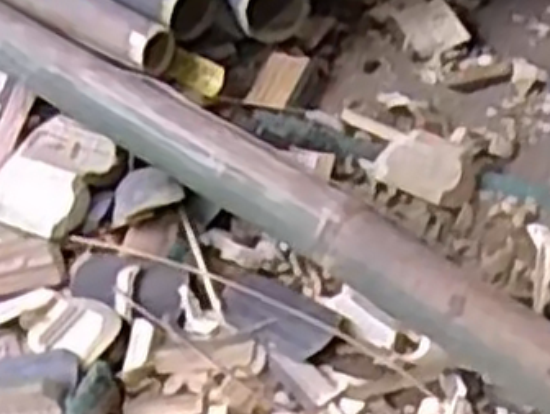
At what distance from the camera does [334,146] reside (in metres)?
0.76

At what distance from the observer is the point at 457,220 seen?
2.351 feet

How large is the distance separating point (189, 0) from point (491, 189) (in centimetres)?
25.1

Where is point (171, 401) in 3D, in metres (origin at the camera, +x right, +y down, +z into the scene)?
(-0.058, 0.108, 0.637)

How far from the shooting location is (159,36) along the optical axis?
0.78 m

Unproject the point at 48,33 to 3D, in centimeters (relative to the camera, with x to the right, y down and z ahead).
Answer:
(-15.3, -11.7, 78.6)

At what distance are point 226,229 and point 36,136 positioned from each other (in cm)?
15.2

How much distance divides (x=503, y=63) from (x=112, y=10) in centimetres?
27.4

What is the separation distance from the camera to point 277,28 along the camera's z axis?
81.0 centimetres

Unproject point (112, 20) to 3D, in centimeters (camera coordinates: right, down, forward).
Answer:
(-11.3, -12.9, 80.3)

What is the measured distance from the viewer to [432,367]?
64.2 centimetres

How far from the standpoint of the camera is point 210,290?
26.67 inches

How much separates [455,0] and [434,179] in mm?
179

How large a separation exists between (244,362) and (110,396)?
0.08 meters

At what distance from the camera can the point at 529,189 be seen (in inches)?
28.88

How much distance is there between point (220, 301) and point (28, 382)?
118 millimetres

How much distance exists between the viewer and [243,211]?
2.255 feet

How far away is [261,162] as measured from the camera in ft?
2.24
